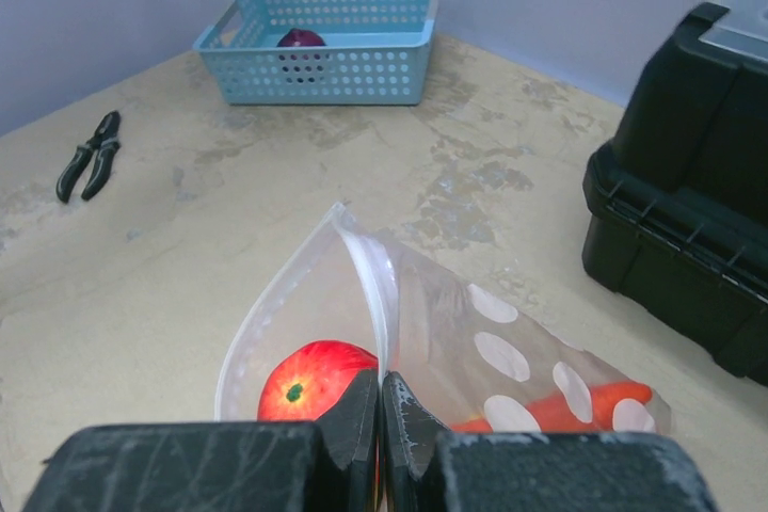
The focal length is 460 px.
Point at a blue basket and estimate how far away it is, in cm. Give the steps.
Location: (365, 69)
Edge pixels: (197, 52), (429, 52)
Span in the image = 429 - 197 = 232 px
True span ≈ 28.3 cm
Distance from the camera = focal length * true span / span in the image = 460 * 28.3 / 232 = 56.1 cm
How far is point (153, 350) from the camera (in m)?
0.41
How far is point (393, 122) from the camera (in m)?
0.57
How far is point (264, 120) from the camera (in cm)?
60.6
